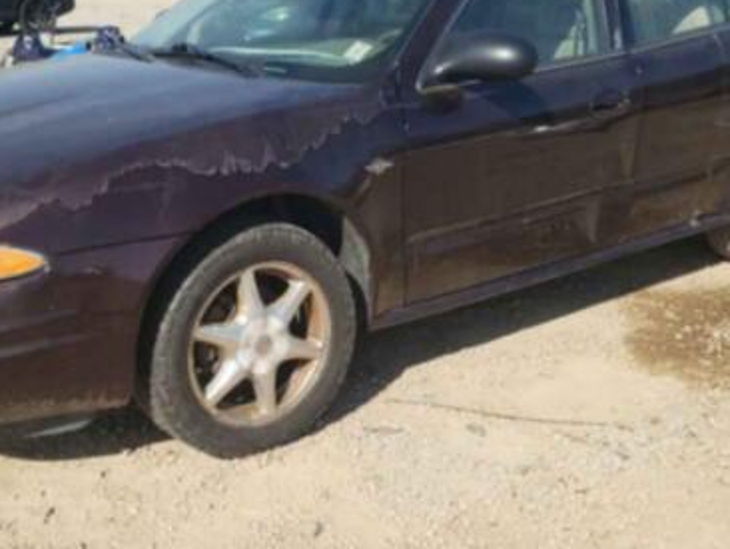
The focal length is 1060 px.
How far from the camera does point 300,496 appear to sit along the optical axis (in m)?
3.12

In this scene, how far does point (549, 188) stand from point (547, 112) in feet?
0.91

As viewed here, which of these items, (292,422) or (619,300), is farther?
(619,300)

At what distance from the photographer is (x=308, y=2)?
3.89m

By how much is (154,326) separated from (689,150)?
2489 millimetres

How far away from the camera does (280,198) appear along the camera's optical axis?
3243 mm

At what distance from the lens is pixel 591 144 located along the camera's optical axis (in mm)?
3971

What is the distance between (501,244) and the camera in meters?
3.79

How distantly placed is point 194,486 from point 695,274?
2939mm

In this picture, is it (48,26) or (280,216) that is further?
(48,26)

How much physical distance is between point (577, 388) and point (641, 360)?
0.39m

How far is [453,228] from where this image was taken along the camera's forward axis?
3.62m

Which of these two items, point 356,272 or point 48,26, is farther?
point 48,26

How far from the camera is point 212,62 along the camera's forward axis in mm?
3683

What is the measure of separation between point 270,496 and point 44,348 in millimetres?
804

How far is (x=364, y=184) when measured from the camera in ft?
10.9

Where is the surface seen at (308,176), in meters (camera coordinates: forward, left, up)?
(3.21, 0.17, 0.30)

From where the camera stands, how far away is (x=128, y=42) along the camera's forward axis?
13.8 ft

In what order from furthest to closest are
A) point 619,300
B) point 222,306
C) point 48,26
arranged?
point 48,26 → point 619,300 → point 222,306

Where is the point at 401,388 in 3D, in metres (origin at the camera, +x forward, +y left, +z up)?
(3.83, -0.13, -0.41)

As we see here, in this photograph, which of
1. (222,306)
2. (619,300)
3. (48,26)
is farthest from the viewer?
(48,26)

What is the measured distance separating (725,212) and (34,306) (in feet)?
10.8

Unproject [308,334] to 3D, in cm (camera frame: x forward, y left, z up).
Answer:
(339, 18, -19)
